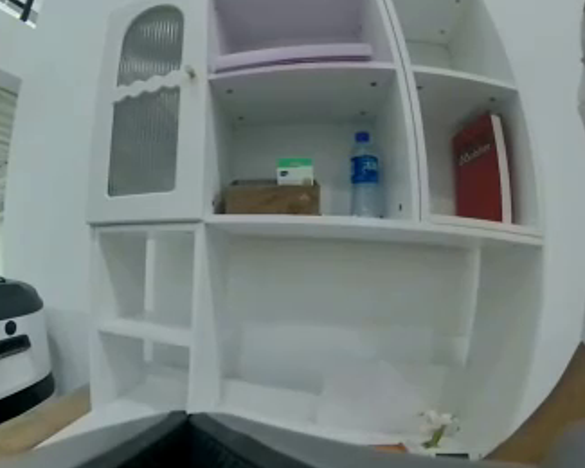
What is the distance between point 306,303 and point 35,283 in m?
1.31

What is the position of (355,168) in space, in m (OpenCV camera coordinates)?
(0.152, -0.156, 0.688)

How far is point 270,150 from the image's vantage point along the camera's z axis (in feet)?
2.60

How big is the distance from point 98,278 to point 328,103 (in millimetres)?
718

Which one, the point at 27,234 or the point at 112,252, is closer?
the point at 112,252

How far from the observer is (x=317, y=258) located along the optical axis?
784mm

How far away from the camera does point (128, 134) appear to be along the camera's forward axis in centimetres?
54.7

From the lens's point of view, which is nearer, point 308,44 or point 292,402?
point 292,402

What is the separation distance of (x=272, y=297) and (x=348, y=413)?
0.39 metres

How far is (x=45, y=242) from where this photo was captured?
3.093 ft

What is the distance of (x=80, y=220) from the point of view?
93.5cm

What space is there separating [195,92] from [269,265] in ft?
1.59

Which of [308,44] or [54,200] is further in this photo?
[54,200]

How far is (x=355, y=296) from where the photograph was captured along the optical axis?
0.77 m

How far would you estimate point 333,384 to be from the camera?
0.70m

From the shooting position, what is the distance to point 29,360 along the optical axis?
0.62m

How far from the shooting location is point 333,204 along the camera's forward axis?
77.2cm

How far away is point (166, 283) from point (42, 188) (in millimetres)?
951

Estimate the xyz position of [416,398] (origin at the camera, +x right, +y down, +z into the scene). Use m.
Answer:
(0.379, 0.433, 0.705)

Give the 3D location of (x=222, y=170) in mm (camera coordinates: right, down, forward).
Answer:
(-163, -160, 653)

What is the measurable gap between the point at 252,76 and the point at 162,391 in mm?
874
